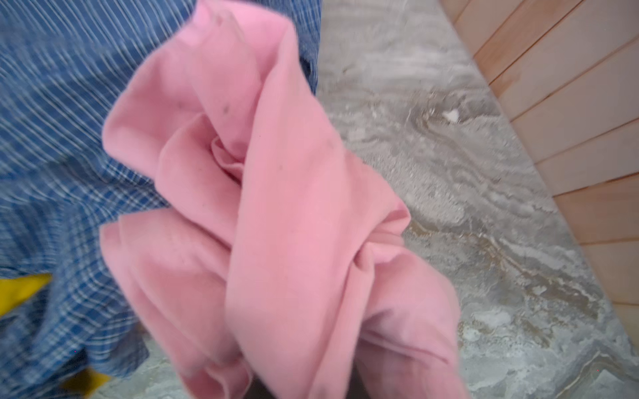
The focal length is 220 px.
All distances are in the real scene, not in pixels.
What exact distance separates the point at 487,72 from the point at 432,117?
7.42 inches

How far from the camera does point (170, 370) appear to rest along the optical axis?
197 millimetres

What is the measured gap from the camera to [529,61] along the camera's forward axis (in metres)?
0.313

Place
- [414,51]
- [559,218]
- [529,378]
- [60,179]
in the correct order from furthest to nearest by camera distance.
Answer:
[414,51] > [559,218] > [529,378] > [60,179]

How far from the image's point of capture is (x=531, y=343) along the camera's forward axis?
221mm

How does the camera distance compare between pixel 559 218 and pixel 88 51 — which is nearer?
pixel 88 51

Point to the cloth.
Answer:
(283,213)

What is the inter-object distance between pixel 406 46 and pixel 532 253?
0.941 ft

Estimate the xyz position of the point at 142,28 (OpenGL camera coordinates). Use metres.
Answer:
(-0.089, 0.086, -0.122)

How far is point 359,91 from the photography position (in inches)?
11.37

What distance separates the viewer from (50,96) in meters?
0.115

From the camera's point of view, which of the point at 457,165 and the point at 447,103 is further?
the point at 447,103

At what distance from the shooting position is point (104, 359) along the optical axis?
0.136 m

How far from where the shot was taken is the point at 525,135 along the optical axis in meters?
0.336

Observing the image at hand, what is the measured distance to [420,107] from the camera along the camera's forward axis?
0.944ft

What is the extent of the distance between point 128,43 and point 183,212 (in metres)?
0.108

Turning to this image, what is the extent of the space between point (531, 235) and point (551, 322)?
0.273ft

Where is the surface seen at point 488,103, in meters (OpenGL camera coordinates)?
(0.245, 0.115, -0.296)
